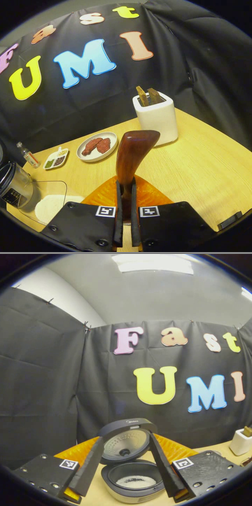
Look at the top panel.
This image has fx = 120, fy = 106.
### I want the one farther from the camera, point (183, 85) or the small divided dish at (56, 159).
Point (183, 85).

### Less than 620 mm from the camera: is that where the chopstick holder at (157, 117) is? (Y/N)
Y.

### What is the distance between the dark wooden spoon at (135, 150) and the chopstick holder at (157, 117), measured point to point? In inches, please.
10 in.

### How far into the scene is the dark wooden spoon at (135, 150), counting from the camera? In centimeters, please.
9 cm.

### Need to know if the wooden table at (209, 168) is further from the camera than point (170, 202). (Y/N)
Y.

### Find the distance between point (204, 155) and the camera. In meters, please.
0.26 m.

